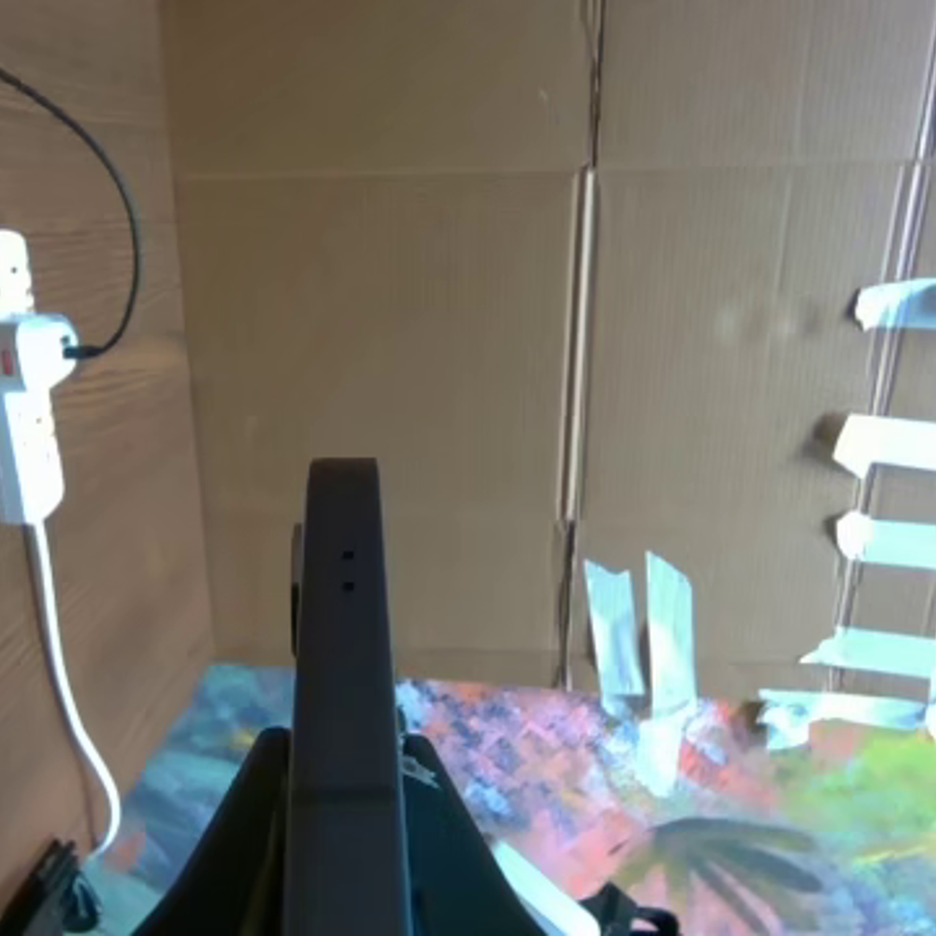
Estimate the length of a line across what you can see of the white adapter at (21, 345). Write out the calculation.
Real span ≈ 20.4 cm
Edge pixels: (0, 229), (52, 508)
Apparent span = sqrt((52 - 0)^2 + (508 - 229)^2) = 284 px
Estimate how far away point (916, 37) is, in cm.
77.5
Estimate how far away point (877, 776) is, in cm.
101.2
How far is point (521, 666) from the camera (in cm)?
104.1
